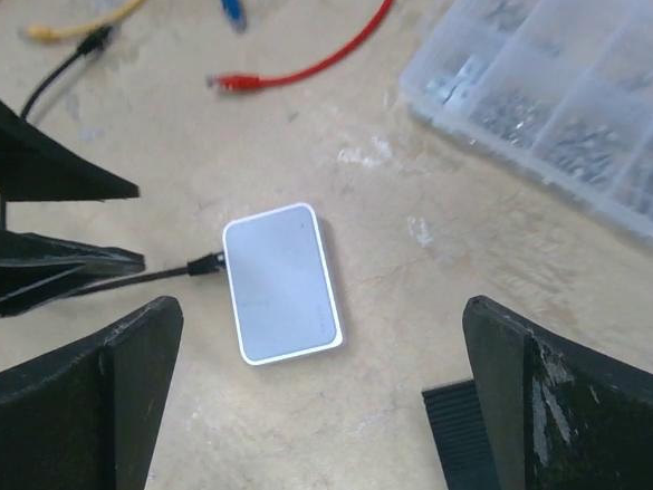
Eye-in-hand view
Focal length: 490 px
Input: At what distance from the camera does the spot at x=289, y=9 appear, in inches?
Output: Roughly 16.4 in.
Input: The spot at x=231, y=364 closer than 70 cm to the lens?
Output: Yes
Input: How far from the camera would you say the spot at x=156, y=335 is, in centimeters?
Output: I'd estimate 12.7 cm.
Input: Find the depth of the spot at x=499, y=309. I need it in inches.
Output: Estimated at 5.2 in.
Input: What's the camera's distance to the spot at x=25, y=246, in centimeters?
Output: It's about 22.6 cm away.
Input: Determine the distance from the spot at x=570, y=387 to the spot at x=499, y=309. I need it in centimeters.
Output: Roughly 4.7 cm in a straight line.
